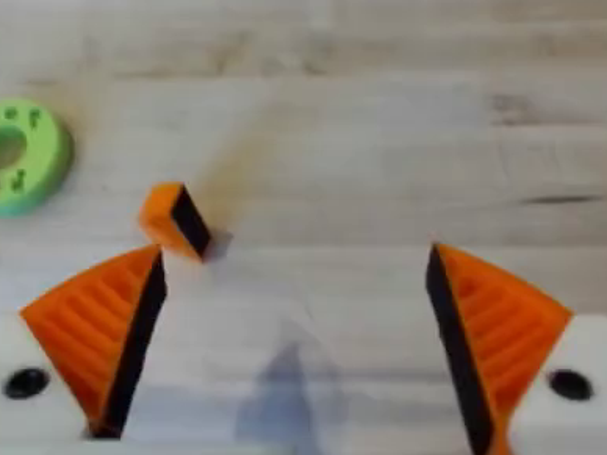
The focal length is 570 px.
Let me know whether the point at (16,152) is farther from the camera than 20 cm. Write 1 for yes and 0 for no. 1
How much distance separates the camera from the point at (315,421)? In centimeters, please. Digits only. 35.6
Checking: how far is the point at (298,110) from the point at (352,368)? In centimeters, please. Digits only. 19.6
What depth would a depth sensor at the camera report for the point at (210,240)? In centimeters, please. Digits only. 39.9
